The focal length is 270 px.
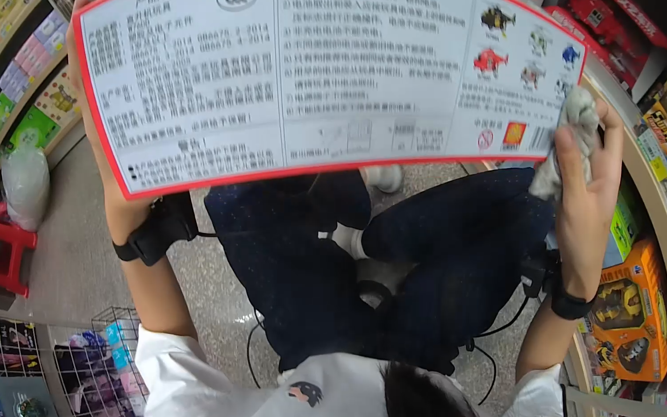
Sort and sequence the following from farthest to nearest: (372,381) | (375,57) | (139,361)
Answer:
(372,381) > (139,361) > (375,57)

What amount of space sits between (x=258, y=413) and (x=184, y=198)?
229mm

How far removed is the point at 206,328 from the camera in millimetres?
638

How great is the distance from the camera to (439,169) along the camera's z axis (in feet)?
2.376

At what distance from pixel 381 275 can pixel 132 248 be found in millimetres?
550

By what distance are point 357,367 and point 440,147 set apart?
0.315 metres

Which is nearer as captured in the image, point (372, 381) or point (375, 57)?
point (375, 57)

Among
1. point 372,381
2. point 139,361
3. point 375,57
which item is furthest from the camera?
point 372,381

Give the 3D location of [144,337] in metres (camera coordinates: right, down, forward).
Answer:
(-0.222, 0.149, 0.237)

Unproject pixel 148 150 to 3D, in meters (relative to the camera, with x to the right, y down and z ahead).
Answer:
(-0.081, -0.027, 0.099)

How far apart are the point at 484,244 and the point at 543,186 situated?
0.671ft

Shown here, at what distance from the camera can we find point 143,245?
7.42 inches

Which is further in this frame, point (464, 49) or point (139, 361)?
point (139, 361)

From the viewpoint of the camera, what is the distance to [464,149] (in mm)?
135

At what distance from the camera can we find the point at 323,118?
111 millimetres

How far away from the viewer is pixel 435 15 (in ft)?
0.284

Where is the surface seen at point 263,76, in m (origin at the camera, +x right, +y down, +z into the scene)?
(-0.027, -0.051, 0.094)

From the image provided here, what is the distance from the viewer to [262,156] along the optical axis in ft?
0.381

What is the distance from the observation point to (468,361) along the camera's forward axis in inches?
21.43

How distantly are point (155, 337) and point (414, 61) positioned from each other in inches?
13.81

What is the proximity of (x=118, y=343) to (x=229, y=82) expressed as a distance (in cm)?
68.5

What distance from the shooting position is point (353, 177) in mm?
474
